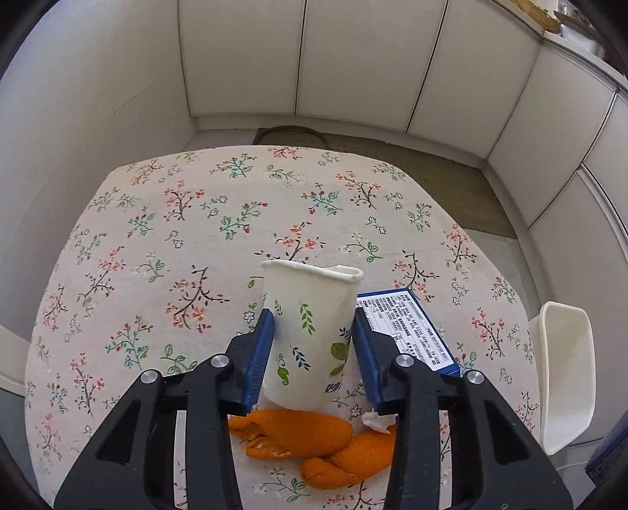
Q: Tell which is farther away: the small blue box at column 408, row 329 or point column 277, row 75.
A: point column 277, row 75
Q: Find the distance between point column 252, row 288 and the white paper cup at column 311, row 334. Give it in mm.
A: approx. 97 millimeters
Q: Checking: how far is the small blue box at column 408, row 329 from point column 416, row 81 in mm?
A: approx. 790 millimeters
Q: camera to the white paper cup at column 311, row 334 distance pls
Give it in mm.
A: approx. 109 millimeters
Q: How far into the scene is point column 252, row 288, counting from the camera in mm?
A: approx. 192 millimeters
Q: Compared with point column 190, row 245, is point column 289, row 439 closer to the camera?
A: yep
Q: Distance, point column 190, row 245 to point column 168, row 242 in mm?
A: approx. 26 millimeters
Q: Depth estimate for point column 416, row 81, please. Give it in mm.
A: approx. 577 millimeters
